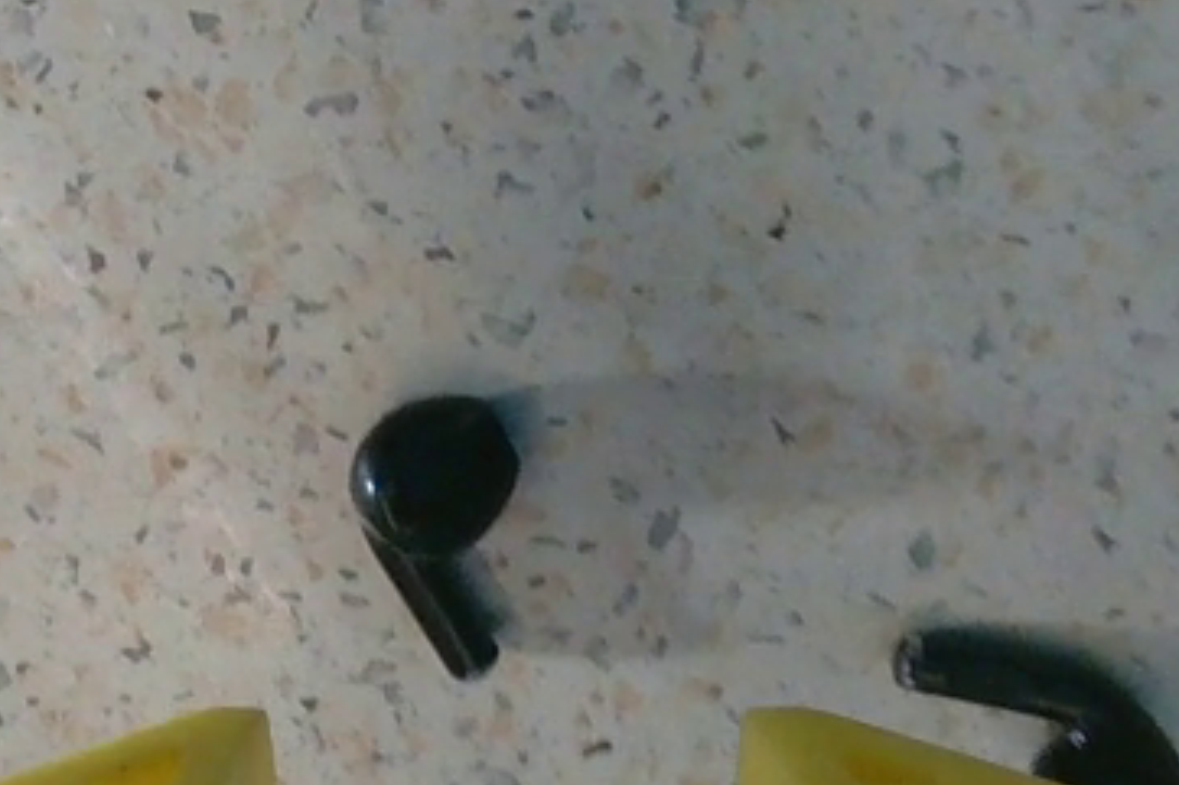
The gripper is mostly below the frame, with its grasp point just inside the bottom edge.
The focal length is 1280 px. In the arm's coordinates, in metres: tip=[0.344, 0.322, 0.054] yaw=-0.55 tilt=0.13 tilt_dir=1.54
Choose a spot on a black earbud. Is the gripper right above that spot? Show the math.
Black earbud: at (431, 477)
Going straight down, the gripper lands at: (523, 505)
Gap right in the picture ≈ -0.009 m
Gap up in the picture ≈ 0.005 m
Picture right, in the arm's axes = (cos(yaw), sin(yaw)) = (cos(-0.55), sin(-0.55)) = (0.853, -0.523)
Picture up, in the arm's axes = (-sin(yaw), cos(yaw)) = (0.523, 0.853)
Move = gap right × picture right + gap up × picture up = -0.009 × (0.853, -0.523) + 0.005 × (0.523, 0.853) = (-0.005, 0.009) m
Goal = tip + move = (0.344, 0.322) + (-0.005, 0.009) = (0.339, 0.331) m
Length of the move = √((-0.005)² + 0.009²) = 0.010 m
Lined up (within 0.02 m)? 0.010 < 0.02, so yes
